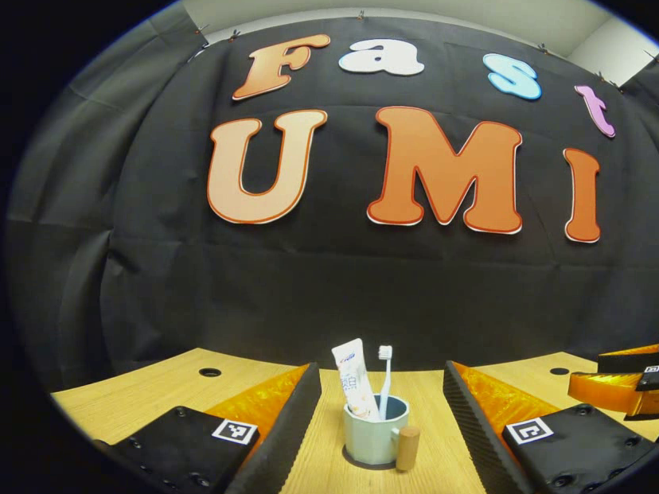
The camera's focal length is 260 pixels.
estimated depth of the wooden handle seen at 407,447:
7 in.
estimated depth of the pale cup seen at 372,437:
9 in.
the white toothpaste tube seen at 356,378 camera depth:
11 in.
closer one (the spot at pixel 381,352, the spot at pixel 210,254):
The spot at pixel 381,352.
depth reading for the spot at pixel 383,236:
21 in.
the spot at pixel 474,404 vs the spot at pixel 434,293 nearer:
The spot at pixel 474,404.
